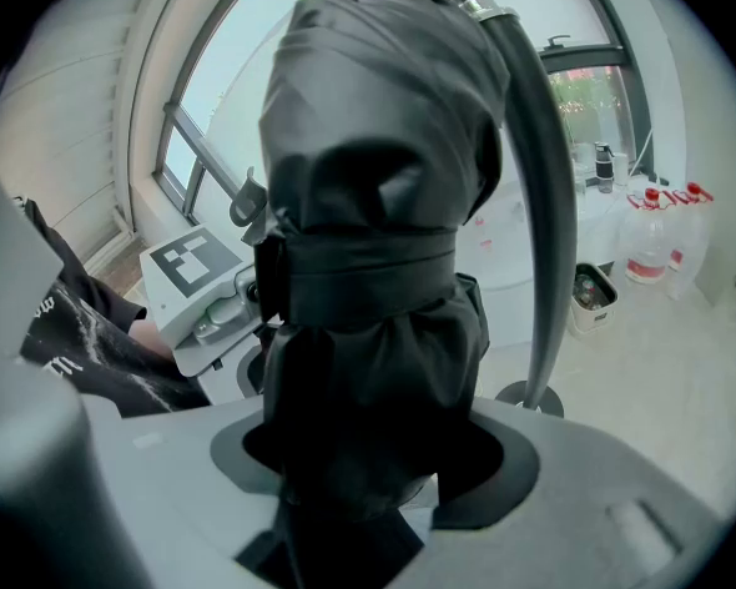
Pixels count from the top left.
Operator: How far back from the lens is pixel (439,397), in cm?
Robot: 6.5 centimetres, roughly.
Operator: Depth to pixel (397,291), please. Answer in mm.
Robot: Around 66 millimetres.
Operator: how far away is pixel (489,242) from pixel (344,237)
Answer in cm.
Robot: roughly 57.9 centimetres
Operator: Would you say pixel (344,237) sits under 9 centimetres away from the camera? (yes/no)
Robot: Yes.
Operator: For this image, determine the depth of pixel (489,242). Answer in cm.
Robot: Estimated at 48.9 centimetres.
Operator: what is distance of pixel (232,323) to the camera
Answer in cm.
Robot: 11.7 centimetres, roughly.
